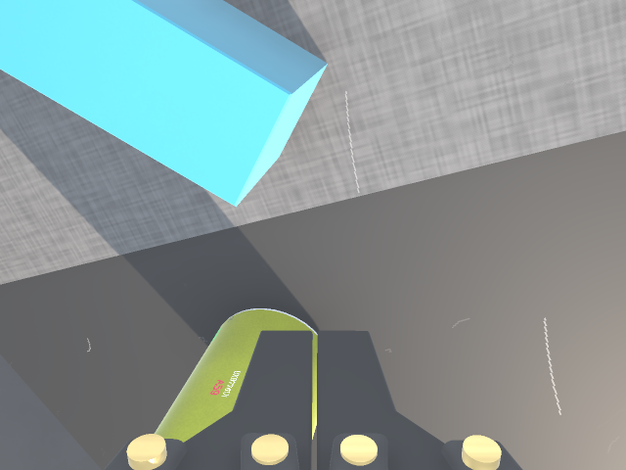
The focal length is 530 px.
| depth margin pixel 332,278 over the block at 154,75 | 7.2 cm |
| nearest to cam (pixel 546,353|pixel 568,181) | pixel 568,181 |
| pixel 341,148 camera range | 18.3 cm |
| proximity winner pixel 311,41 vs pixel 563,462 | pixel 311,41 |
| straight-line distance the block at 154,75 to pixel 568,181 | 13.2 cm |
